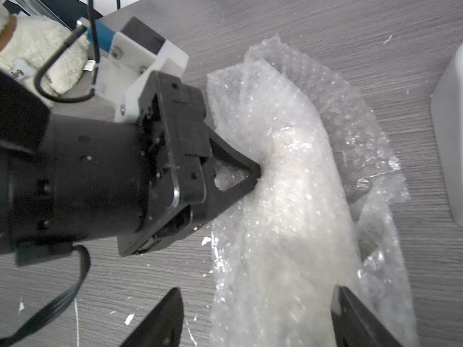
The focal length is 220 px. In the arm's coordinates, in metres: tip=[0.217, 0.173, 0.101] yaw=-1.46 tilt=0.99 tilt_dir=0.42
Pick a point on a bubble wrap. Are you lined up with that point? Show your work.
Bubble wrap: pixel (286, 240)
Spot straight below the gripper: (284, 295)
Gap right in the picture ≈ 0.001 m
Gap up in the picture ≈ 0.026 m
Picture right, in the arm's axes = (cos(yaw), sin(yaw)) = (cos(-1.46), sin(-1.46)) = (0.111, -0.994)
Picture up, in the arm's axes = (-sin(yaw), cos(yaw)) = (0.994, 0.111)
Move = gap right × picture right + gap up × picture up = 0.001 × (0.111, -0.994) + 0.026 × (0.994, 0.111) = (0.026, 0.002) m
New position = tip + move = (0.217, 0.173) + (0.026, 0.002) = (0.243, 0.175) m
Distance to move = √(0.026² + 0.002²) = 0.026 m
Lined up (within 0.02 m)? 0.026 ≥ 0.02, so no
